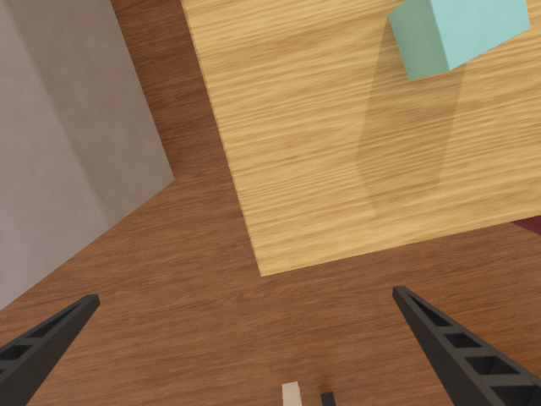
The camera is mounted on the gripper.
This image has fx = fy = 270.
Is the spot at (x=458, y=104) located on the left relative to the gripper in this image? no
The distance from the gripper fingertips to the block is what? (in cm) 18.0 cm
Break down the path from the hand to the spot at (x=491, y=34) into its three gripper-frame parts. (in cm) 13.5 cm to the right, then 10.3 cm up, then 9.4 cm forward
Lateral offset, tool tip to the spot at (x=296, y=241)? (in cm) 3.3 cm to the right
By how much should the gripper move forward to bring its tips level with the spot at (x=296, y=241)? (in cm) 13.7 cm
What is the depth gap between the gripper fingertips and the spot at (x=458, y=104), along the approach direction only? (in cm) 14.1 cm
